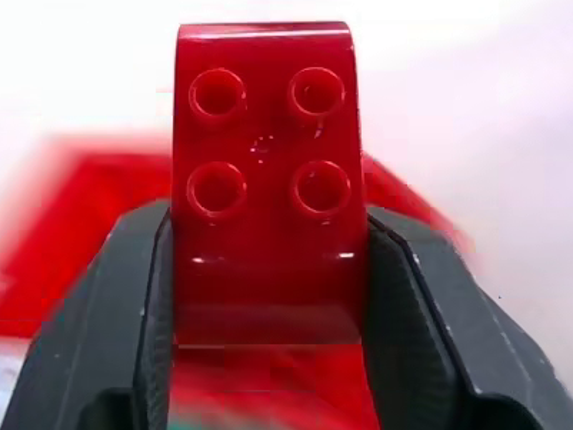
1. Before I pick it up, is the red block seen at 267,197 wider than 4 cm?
no
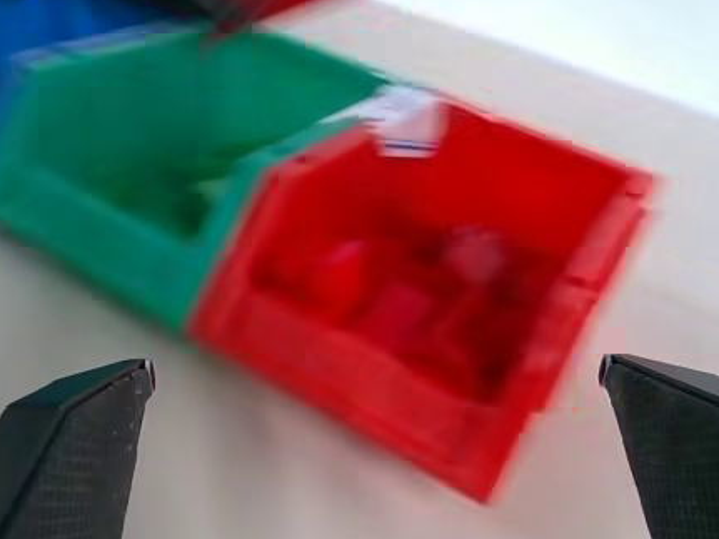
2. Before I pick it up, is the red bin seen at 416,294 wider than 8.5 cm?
yes
